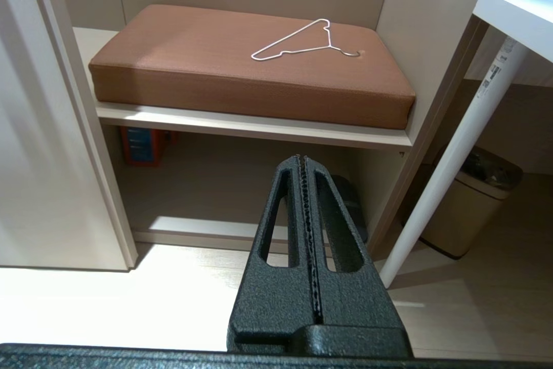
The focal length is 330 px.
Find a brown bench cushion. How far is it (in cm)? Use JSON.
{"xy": [174, 63], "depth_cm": 67.4}
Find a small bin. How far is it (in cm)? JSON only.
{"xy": [488, 177], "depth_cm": 81.5}
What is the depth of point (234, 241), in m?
0.94
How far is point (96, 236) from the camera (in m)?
0.78
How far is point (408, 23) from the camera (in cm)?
75.2
